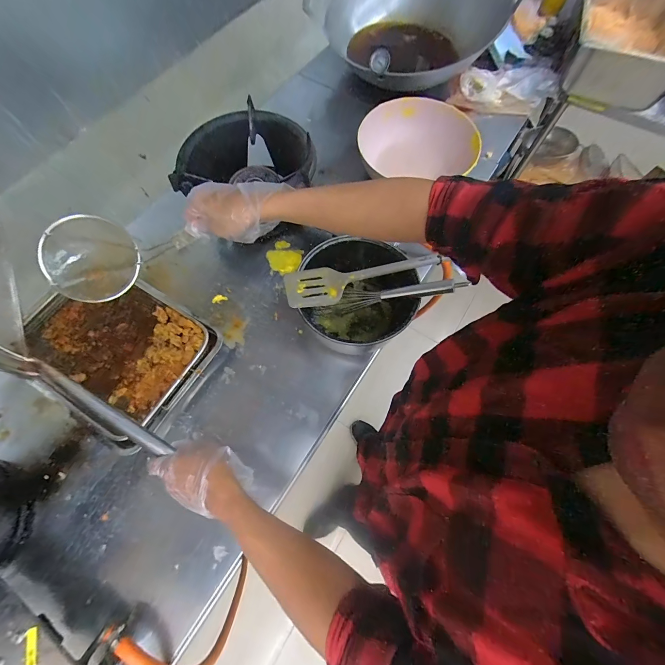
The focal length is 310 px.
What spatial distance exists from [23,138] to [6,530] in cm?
83.7

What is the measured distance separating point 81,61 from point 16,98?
7.12 inches

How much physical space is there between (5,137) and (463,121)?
1111 millimetres

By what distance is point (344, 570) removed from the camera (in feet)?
1.172

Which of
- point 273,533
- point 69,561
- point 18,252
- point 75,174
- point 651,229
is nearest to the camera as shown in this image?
point 651,229

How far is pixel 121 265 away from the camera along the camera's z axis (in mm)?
563

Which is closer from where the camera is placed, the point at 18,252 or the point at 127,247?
the point at 127,247

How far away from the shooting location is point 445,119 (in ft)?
2.704

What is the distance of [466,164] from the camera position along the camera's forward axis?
0.981 meters

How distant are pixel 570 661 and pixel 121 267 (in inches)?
28.02

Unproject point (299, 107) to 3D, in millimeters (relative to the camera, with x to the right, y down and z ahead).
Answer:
(-125, -849, 1151)

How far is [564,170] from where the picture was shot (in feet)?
5.068

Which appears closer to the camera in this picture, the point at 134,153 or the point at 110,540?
the point at 110,540

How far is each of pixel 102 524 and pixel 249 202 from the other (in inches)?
24.43

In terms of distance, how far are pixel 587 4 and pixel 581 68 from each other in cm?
23.1

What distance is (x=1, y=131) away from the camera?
685mm

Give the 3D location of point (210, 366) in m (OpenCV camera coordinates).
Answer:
(-0.265, 0.074, 0.664)

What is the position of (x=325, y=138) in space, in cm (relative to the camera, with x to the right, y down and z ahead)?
(-2.7, -79.6, 125.3)

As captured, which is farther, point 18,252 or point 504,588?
point 18,252

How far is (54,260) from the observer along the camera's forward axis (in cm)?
53.3

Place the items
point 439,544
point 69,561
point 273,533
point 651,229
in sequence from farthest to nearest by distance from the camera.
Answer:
1. point 69,561
2. point 273,533
3. point 439,544
4. point 651,229

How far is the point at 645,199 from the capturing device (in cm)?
19.6

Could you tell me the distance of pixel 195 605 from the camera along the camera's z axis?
0.523 metres
